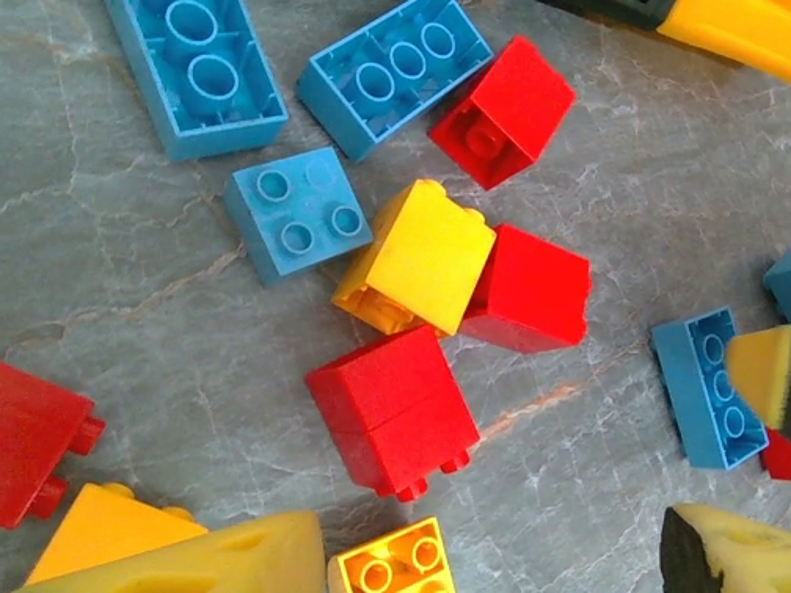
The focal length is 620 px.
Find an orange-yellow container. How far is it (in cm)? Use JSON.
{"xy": [779, 11], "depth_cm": 29.6}
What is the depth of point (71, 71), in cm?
17.0
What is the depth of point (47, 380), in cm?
15.6
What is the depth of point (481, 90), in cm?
20.7
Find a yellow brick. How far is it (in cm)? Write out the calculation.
Pixel: (416, 278)
Edges: (375, 238), (473, 291)
Size in pixels = sqrt((473 - 375)^2 + (291 - 238)^2) = 111 px
Physical size ≈ 3.3 cm
Depth = focal length * physical size / size in pixels = 620 * 3.3 / 111 = 18.4 cm
